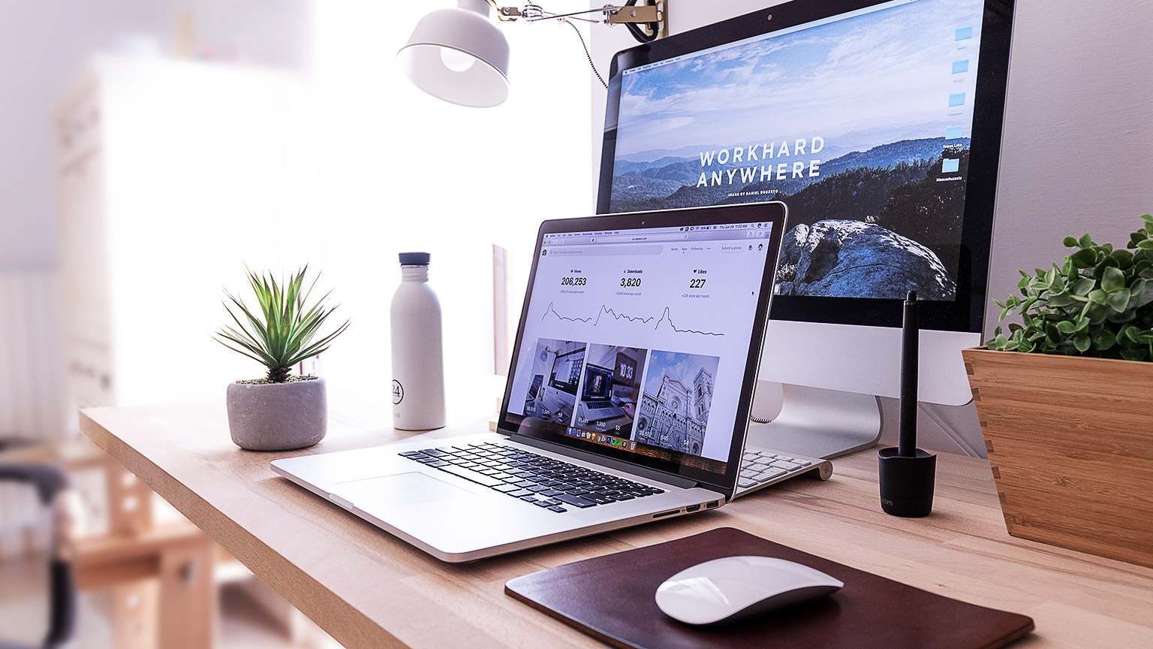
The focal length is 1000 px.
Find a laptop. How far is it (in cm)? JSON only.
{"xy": [639, 365], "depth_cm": 88.0}
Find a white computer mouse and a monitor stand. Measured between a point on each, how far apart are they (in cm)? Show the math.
White computer mouse: at (739, 589), depth ≈ 57.4 cm
Monitor stand: at (820, 423), depth ≈ 105.7 cm
Gap across the image ≈ 17.1 cm
Depth gap = 105.7 - 57.4 = 48.3 cm
Total distance = √(gap across the image² + depth gap²) = √(17.1² + 48.3²) = 51.2 cm
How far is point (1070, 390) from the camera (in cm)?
67.6
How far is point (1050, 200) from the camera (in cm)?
100.2
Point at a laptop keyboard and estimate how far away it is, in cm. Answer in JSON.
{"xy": [529, 475], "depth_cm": 84.3}
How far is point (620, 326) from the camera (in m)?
0.909
